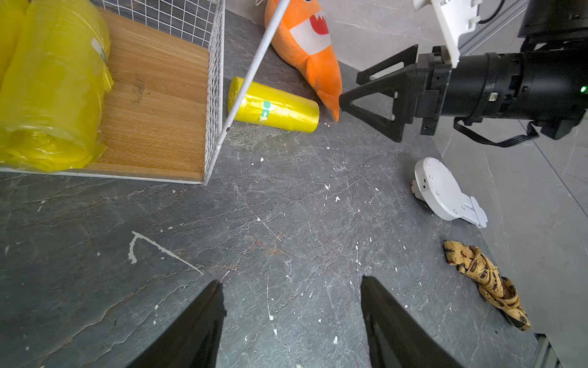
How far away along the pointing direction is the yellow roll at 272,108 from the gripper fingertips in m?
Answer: 0.233
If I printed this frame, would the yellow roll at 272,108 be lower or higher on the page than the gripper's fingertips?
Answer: Higher
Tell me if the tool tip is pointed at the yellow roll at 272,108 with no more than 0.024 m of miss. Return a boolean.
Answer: False
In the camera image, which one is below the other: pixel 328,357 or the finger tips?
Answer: Pixel 328,357
